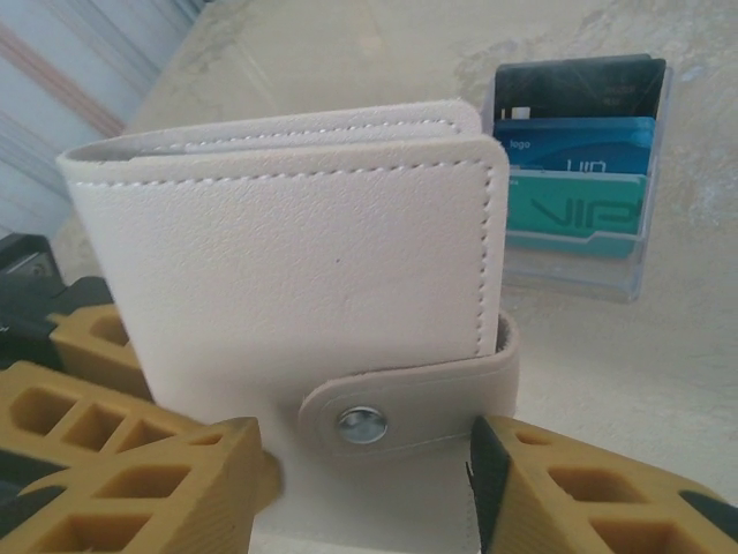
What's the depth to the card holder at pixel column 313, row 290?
Depth: 8.1 centimetres.
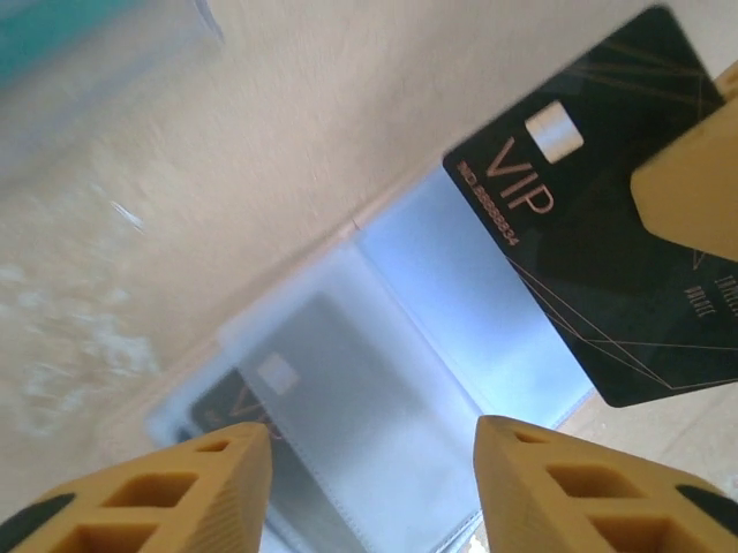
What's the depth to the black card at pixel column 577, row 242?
Depth: 10.9 centimetres.
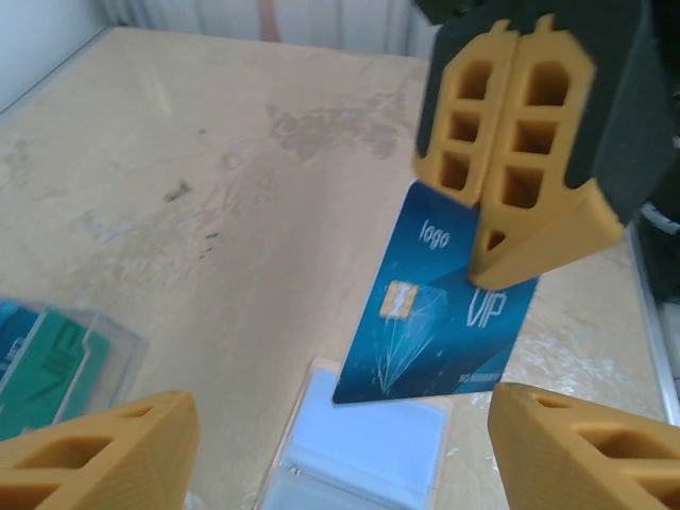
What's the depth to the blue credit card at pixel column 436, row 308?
Depth: 10.8 centimetres.
